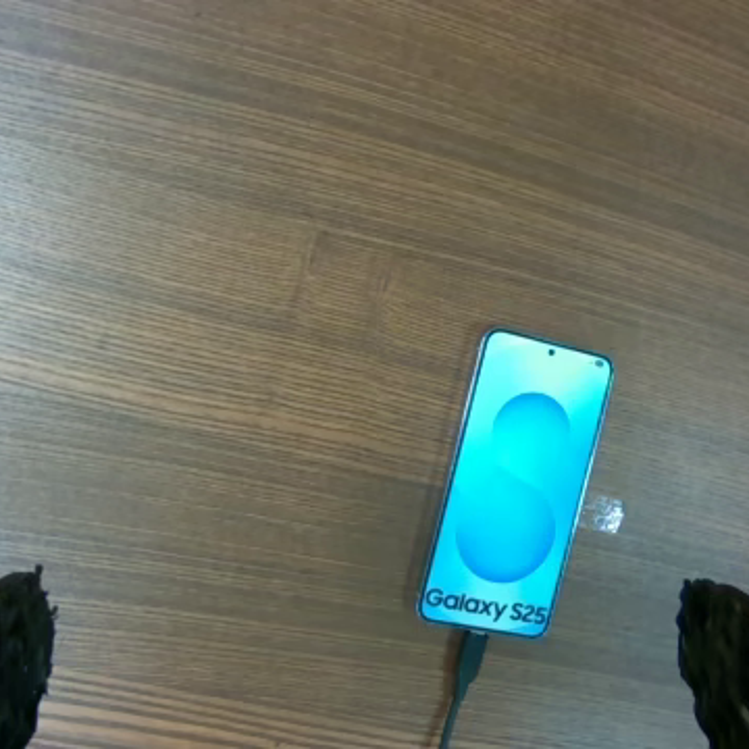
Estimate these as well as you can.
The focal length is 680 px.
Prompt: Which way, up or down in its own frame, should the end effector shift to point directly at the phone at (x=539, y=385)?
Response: down

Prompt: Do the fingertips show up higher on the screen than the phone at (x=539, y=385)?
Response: no

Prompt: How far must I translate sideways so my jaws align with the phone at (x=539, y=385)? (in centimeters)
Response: right 7.8 cm

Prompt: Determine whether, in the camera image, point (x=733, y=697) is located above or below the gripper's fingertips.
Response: below

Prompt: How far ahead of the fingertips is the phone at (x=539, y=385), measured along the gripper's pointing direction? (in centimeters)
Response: about 22.2 cm

